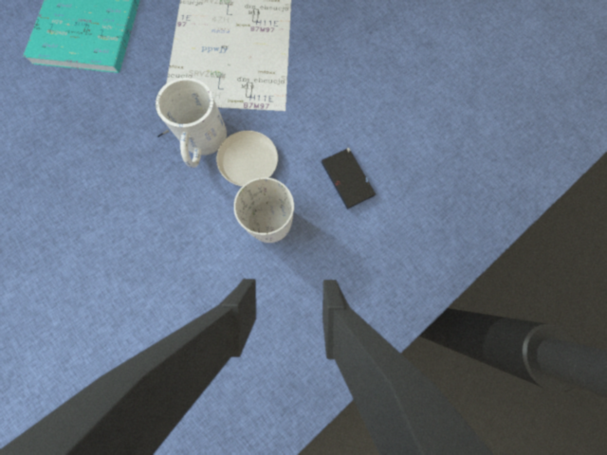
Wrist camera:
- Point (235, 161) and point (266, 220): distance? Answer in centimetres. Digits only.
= 11.1
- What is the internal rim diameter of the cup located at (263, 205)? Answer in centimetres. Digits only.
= 7.2
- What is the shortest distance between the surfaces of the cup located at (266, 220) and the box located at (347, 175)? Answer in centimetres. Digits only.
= 8.5
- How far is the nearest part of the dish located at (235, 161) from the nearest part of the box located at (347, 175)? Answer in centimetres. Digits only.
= 7.2
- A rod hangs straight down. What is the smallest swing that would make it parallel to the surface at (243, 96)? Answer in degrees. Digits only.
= 90
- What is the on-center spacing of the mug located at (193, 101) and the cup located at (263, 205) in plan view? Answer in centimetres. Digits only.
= 18.9
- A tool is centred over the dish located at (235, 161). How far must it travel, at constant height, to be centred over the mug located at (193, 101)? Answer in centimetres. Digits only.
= 9.2
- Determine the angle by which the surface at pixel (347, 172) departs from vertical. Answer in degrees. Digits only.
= 90
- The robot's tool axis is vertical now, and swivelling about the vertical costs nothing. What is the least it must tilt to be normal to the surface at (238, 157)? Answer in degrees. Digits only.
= 0
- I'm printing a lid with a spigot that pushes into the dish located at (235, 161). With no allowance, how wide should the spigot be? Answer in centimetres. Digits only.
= 9.4
